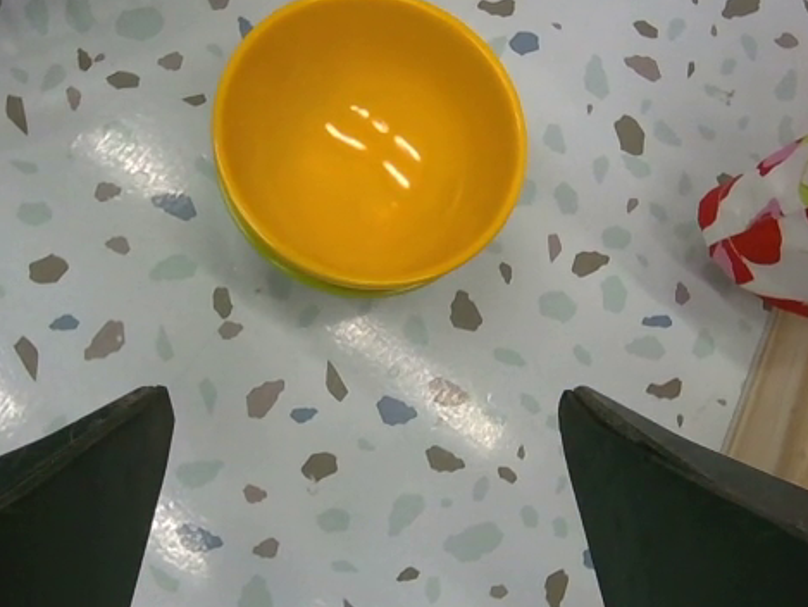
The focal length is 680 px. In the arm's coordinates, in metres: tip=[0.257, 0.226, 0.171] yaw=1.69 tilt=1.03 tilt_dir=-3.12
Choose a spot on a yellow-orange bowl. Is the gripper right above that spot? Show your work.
Yellow-orange bowl: at (372, 130)
Going straight down, the gripper lands at: (308, 412)
Error right in the image: about 0.022 m
Error up in the image: about 0.116 m
Image right, in the arm's axes = (cos(yaw), sin(yaw)) = (cos(1.69), sin(1.69)) = (-0.119, 0.993)
Image up, in the arm's axes = (-sin(yaw), cos(yaw)) = (-0.993, -0.119)
Move = error right * image right + error up * image up = 0.022 * (-0.119, 0.993) + 0.116 * (-0.993, -0.119) = (-0.118, 0.008) m
Target = tip + move = (0.257, 0.226) + (-0.118, 0.008) = (0.139, 0.234) m
Distance to move = sqrt((-0.118)^2 + 0.008^2) = 0.118 m
Lined up (within 0.02 m)? 0.118 >= 0.02, so no
